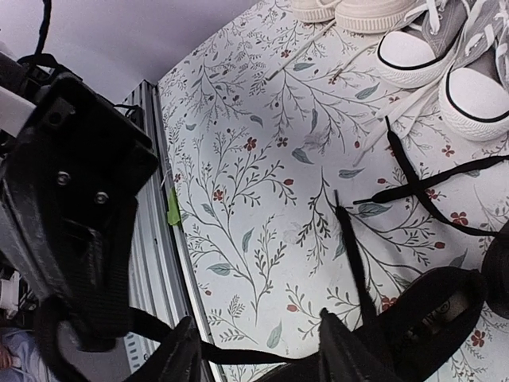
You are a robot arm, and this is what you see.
The shoe seen at column 474, row 87: offset from the fingertips, in the hand frame? Say it as you would aloud.

Right: nineteen centimetres; up: nine centimetres; forward: thirteen centimetres.

I want to know how far the flowered table cover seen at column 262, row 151 is from the camera. Say it as you would aloud.

Thirty-three centimetres.

